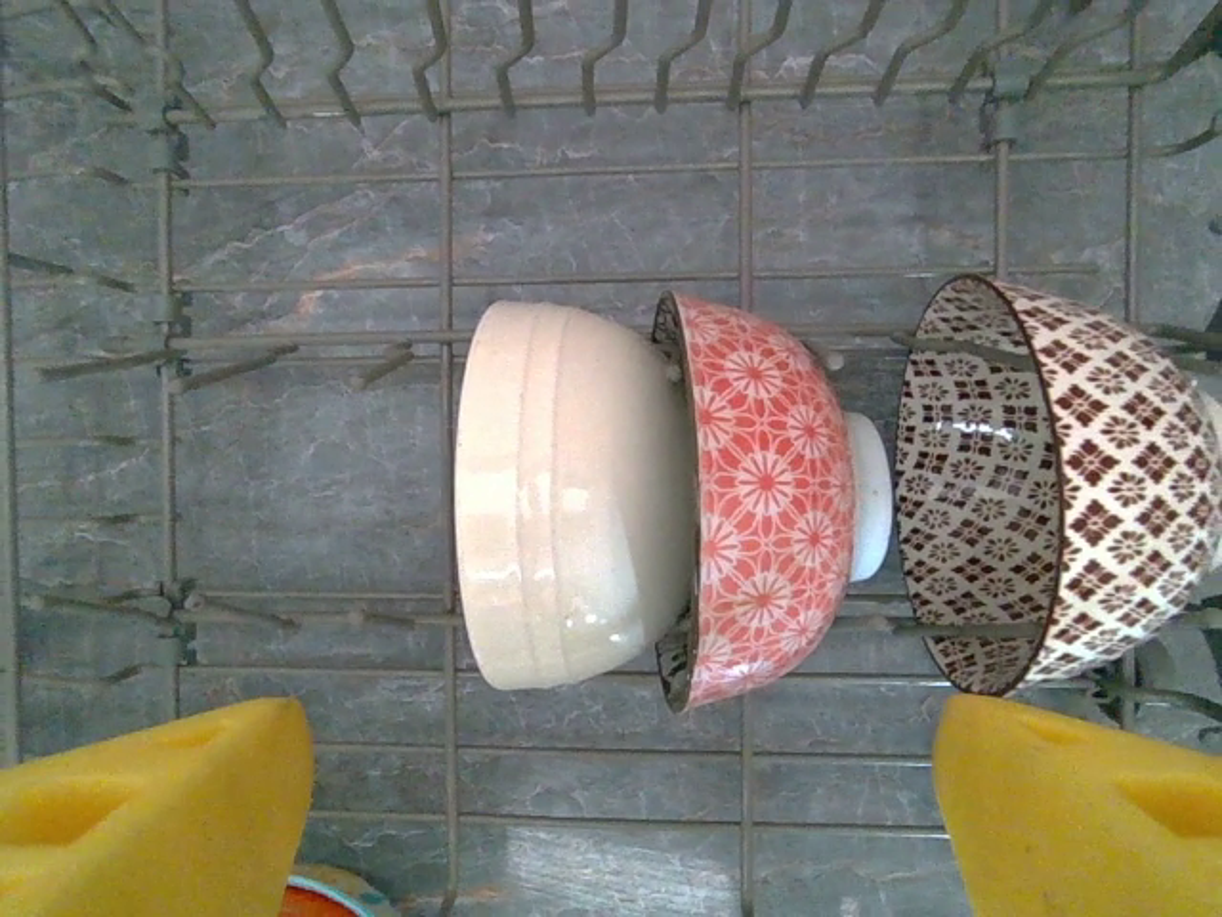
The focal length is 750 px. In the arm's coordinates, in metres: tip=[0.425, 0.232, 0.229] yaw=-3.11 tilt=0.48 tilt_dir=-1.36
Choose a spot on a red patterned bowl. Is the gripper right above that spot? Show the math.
Red patterned bowl: at (774, 482)
Going straight down, the gripper lands at: (654, 604)
Error right in the image ~ 0.026 m
Error up in the image ~ 0.030 m
Image right, in the arm's axes = (cos(yaw), sin(yaw)) = (cos(-3.11), sin(-3.11)) = (-1.000, -0.032)
Image up, in the arm's axes = (-sin(yaw), cos(yaw)) = (0.032, -1.000)
Move = error right * image right + error up * image up = 0.026 * (-1.000, -0.032) + 0.030 * (0.032, -1.000) = (-0.025, -0.031) m
Goal = tip + move = (0.425, 0.232) + (-0.025, -0.031) = (0.400, 0.201) m
Length of the move = sqrt((-0.025)**2 + (-0.031)**2) = 0.040 m
Lined up (within 0.02 m)? 0.040 >= 0.02, so no
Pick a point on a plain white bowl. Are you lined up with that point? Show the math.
Plain white bowl: at (575, 457)
Going straight down, the gripper lands at: (654, 604)
Error right in the image ~ -0.019 m
Error up in the image ~ 0.037 m
Image right, in the arm's axes = (cos(yaw), sin(yaw)) = (cos(-3.11), sin(-3.11)) = (-1.000, -0.032)
Image up, in the arm's axes = (-sin(yaw), cos(yaw)) = (0.032, -1.000)
Move = error right * image right + error up * image up = -0.019 * (-1.000, -0.032) + 0.037 * (0.032, -1.000) = (0.020, -0.036) m
Goal = tip + move = (0.425, 0.232) + (0.020, -0.036) = (0.445, 0.196) m
Length of the move = sqrt(0.020**2 + (-0.036)**2) = 0.041 m
Lined up (within 0.02 m)? 0.041 >= 0.02, so no
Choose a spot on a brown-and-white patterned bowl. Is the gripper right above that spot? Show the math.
Brown-and-white patterned bowl: at (1058, 463)
Going straight down, the gripper lands at: (654, 604)
Error right in the image ~ 0.089 m
Error up in the image ~ 0.035 m
Image right, in the arm's axes = (cos(yaw), sin(yaw)) = (cos(-3.11), sin(-3.11)) = (-1.000, -0.032)
Image up, in the arm's axes = (-sin(yaw), cos(yaw)) = (0.032, -1.000)
Move = error right * image right + error up * image up = 0.089 * (-1.000, -0.032) + 0.035 * (0.032, -1.000) = (-0.088, -0.038) m
Goal = tip + move = (0.425, 0.232) + (-0.088, -0.038) = (0.337, 0.194) m
Length of the move = sqrt((-0.088)**2 + (-0.038)**2) = 0.096 m
Lined up (within 0.02 m)? 0.096 >= 0.02, so no
